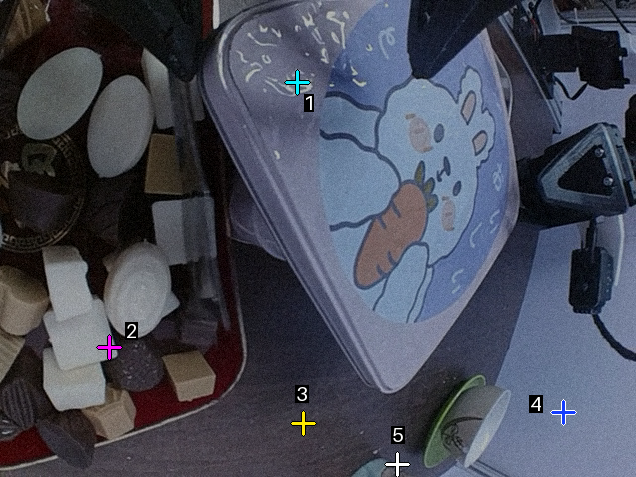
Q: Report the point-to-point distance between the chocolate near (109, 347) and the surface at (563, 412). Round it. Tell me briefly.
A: Estimated: 28 inches.
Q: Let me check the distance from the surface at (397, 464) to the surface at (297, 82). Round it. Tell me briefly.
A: They're about 17 inches apart.
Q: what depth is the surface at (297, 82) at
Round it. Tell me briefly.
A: The depth is 4 inches.
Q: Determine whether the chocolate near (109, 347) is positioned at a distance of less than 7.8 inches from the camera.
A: Yes.
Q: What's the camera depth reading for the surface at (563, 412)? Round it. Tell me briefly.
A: Close to 18 inches.
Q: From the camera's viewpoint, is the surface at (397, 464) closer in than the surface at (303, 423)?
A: No.
